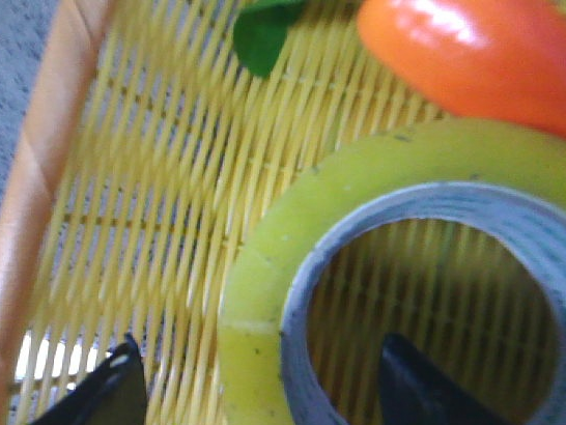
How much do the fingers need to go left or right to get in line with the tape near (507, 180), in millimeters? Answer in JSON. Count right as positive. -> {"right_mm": 62}
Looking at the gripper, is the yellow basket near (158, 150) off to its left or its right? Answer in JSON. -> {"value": "left"}
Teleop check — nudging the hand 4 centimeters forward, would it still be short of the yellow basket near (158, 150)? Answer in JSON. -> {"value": true}
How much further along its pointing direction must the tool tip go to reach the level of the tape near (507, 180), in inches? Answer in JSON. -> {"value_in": 0.9}
